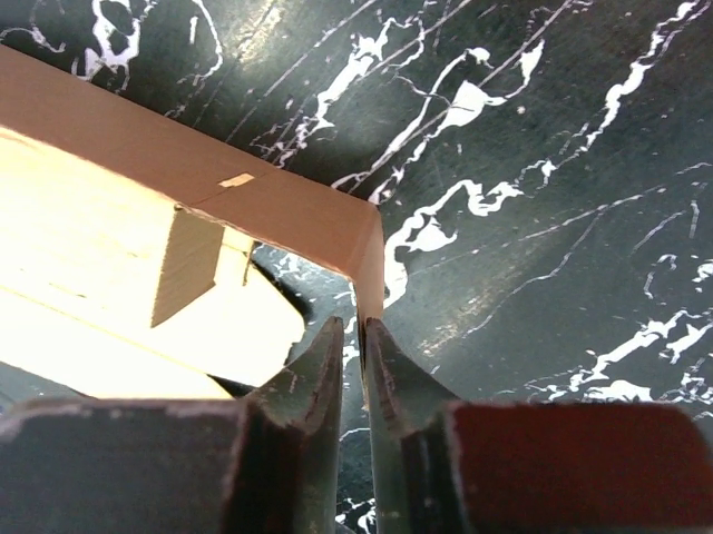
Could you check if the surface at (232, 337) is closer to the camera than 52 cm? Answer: yes
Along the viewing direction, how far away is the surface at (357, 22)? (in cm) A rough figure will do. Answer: 18 cm
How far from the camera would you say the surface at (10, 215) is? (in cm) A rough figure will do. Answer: 14 cm
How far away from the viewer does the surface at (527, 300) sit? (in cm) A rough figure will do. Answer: 22 cm
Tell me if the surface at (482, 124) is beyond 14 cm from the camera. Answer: yes
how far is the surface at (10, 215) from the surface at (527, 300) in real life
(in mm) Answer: 214 mm
